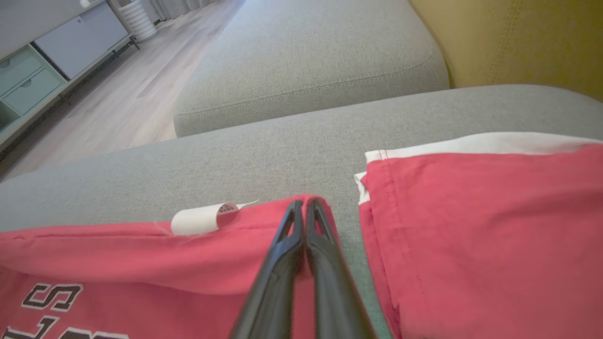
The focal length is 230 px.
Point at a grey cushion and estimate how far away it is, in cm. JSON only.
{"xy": [306, 55], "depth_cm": 41.9}
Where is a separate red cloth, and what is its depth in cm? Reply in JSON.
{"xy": [482, 221], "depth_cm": 12.4}
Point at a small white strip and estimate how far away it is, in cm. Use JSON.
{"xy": [365, 198], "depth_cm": 17.8}
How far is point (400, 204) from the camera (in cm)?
15.8
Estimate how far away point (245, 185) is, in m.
0.221
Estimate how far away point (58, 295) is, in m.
0.188
